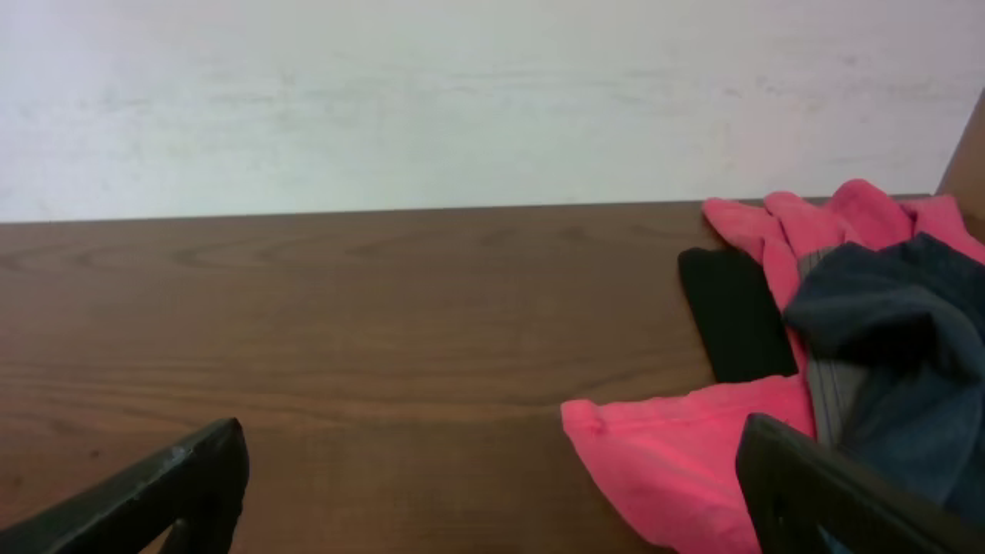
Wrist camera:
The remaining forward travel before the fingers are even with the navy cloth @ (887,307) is 16 centimetres.
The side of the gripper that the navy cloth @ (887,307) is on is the right.
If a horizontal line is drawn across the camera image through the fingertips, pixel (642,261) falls above it.
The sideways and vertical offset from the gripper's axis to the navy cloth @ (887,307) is 21 centimetres right and 6 centimetres down.
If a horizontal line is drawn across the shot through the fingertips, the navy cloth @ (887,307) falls above it.
